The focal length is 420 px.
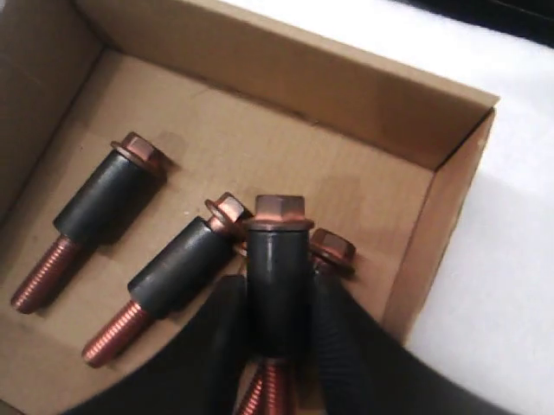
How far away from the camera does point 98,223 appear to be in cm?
16.9

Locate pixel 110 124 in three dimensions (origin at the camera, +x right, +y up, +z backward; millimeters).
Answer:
(-77, 29, -192)

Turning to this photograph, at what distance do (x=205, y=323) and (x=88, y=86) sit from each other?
0.15 m

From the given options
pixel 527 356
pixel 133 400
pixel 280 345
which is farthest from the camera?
pixel 527 356

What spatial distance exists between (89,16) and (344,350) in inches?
6.70

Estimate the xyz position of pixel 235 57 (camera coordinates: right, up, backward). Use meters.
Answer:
(-0.017, 0.050, -0.161)

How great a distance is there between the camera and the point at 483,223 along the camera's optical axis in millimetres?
171

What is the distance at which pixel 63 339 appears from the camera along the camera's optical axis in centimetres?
17.2

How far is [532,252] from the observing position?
0.17 m

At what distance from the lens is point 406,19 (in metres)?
0.20

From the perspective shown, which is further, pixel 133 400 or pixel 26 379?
pixel 26 379

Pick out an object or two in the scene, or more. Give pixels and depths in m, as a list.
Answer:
- box floor (260,147): 0.186 m

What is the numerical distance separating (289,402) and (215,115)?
0.12m

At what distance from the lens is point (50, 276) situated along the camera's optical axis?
0.17 metres

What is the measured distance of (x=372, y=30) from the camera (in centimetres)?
19.7

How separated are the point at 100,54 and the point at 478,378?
211mm

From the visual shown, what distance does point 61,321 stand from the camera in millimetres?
174

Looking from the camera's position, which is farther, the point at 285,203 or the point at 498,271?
the point at 498,271
